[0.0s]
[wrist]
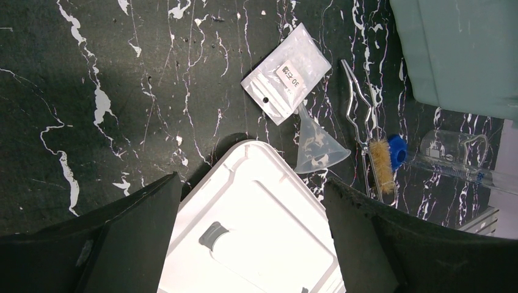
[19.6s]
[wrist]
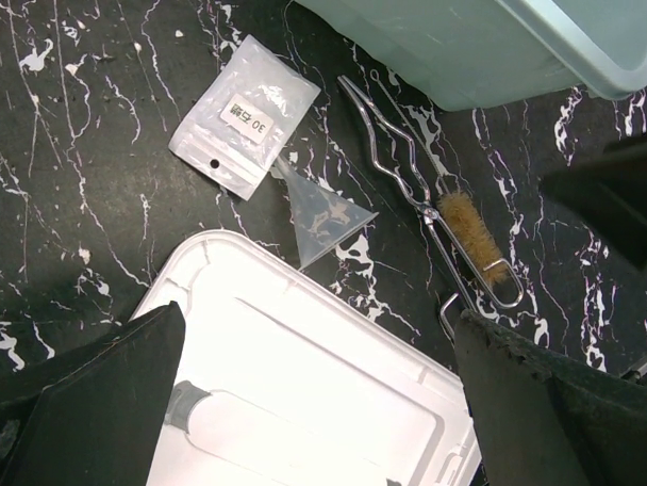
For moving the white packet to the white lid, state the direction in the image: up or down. Down.
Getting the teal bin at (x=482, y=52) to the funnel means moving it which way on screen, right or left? Left.
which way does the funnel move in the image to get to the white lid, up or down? Down.
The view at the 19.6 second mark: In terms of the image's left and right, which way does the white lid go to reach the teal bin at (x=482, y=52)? Right.
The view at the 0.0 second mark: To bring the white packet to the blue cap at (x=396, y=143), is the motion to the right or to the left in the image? Right.
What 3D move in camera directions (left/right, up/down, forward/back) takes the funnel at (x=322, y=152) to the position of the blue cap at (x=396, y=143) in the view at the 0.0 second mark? 125 mm right, 13 mm up, 63 mm forward.
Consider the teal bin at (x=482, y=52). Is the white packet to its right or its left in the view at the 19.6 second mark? Left.
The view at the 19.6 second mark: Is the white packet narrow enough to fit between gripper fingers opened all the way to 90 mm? Yes.
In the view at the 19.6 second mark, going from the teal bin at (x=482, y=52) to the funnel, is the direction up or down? Down.
